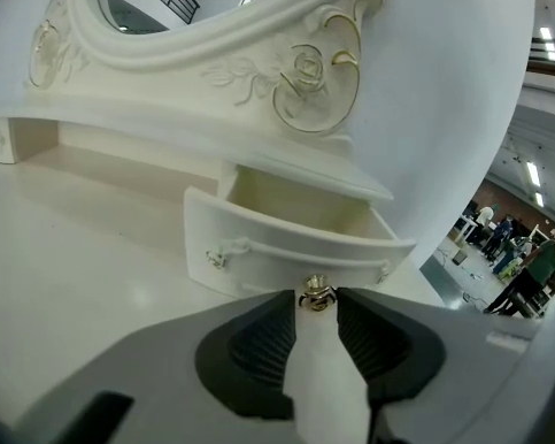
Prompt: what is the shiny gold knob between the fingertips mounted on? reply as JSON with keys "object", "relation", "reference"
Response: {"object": "gold knob", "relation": "on", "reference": "front of the white drawer"}

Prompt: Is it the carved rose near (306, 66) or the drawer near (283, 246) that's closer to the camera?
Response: The drawer is nearer.

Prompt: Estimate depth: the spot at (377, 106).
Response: The spot at (377, 106) sits about 243 millimetres away.

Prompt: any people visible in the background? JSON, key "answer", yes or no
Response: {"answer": "yes"}

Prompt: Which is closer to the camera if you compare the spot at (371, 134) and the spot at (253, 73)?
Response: Closer: the spot at (253, 73)

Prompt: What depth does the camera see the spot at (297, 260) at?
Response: The camera is 110 millimetres from the spot at (297, 260).

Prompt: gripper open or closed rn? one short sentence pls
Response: It's partly open, with a gap between the fingertips.

